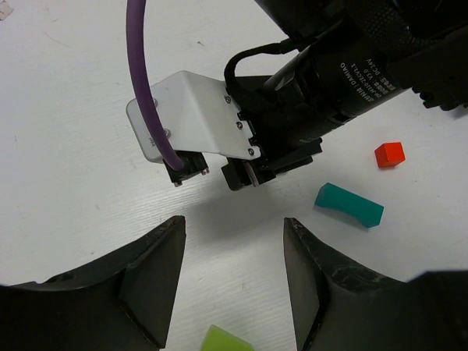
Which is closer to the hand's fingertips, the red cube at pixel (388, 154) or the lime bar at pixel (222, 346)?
The lime bar.
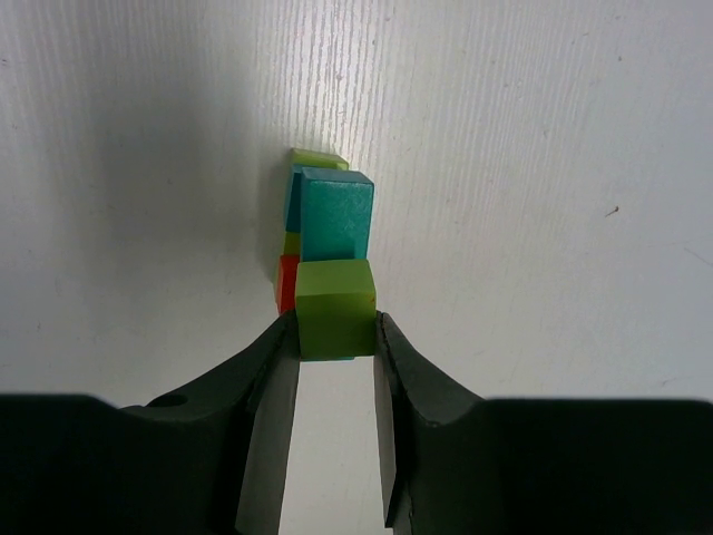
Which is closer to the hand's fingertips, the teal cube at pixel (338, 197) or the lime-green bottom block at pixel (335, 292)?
The lime-green bottom block.
